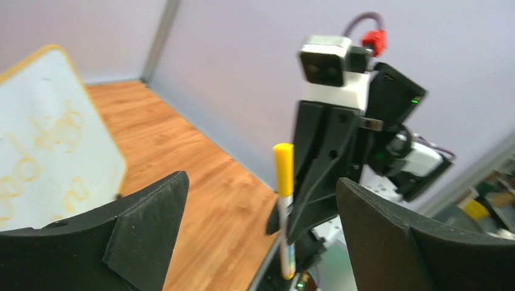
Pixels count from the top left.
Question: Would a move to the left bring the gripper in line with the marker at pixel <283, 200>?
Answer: nope

